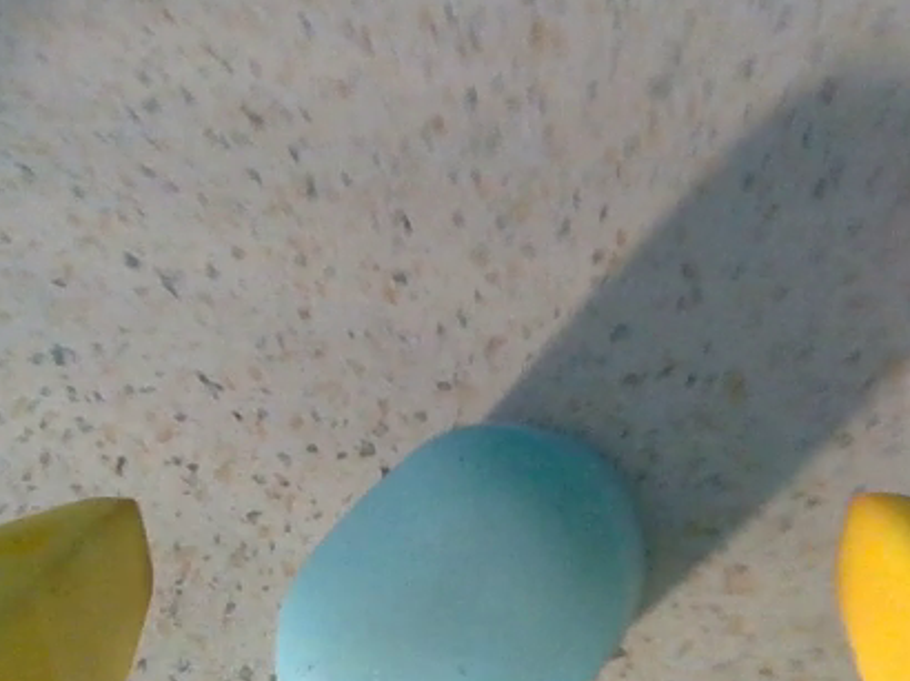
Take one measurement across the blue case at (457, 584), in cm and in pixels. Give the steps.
Actual size ≈ 5.4 cm
Endpoints: (291, 584), (642, 584)
Apparent size = 642 - 291 = 351 px
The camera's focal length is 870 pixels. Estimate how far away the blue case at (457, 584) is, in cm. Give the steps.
Distance = focal length × actual size / apparent size = 870 × 5.4 / 351 = 13.4 cm
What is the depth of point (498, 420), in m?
0.150
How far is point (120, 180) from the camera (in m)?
0.191
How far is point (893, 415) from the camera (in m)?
0.130
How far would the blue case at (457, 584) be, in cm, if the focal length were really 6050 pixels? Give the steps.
Distance = focal length × actual size / apparent size = 6050 × 5.4 / 351 = 93.1 cm
